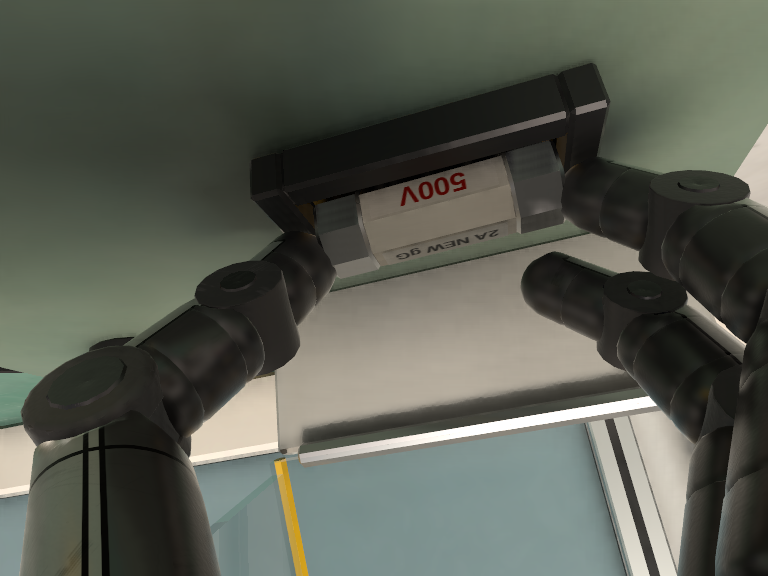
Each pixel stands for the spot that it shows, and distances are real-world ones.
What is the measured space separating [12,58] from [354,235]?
0.07 meters

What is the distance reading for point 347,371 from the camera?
0.18m

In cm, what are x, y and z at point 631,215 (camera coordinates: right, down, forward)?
(4.8, -1.4, 10.0)

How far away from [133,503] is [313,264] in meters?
0.07

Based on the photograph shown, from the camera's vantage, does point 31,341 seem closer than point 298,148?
No

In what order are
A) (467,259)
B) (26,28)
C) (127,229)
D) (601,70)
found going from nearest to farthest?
(26,28) → (601,70) → (127,229) → (467,259)

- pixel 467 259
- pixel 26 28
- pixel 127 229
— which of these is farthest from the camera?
pixel 467 259

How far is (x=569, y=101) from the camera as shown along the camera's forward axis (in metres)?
0.11

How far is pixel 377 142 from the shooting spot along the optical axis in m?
0.11

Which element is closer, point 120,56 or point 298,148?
point 120,56

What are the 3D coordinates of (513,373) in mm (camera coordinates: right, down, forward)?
(43, 28, 170)

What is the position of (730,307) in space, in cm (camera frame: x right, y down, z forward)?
(5.2, 0.3, 7.7)

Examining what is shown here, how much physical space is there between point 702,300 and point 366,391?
11.8 cm

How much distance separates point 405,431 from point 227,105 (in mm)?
111

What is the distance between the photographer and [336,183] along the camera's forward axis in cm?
11.6

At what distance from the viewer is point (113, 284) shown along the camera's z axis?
0.568 feet

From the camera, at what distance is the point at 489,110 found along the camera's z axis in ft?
0.36

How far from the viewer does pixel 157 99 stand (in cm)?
10.3

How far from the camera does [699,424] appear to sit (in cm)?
8.7

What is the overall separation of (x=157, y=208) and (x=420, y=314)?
0.09 metres

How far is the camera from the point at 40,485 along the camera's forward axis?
0.07 meters

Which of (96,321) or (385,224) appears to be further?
(96,321)
